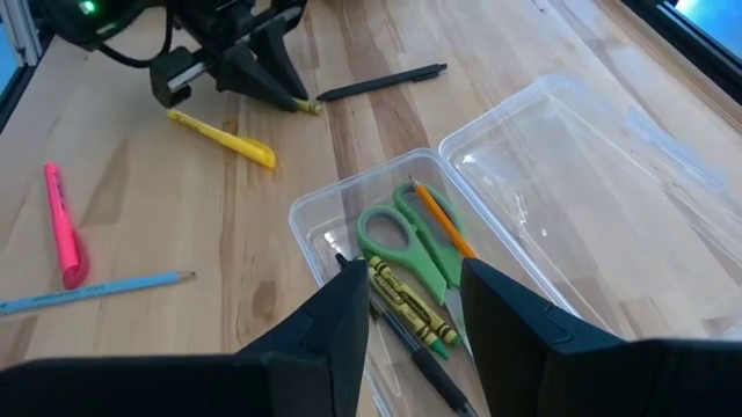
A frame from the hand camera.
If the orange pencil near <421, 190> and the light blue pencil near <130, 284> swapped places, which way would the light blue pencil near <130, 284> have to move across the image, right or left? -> Right
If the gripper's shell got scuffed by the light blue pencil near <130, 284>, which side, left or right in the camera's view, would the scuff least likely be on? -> Right
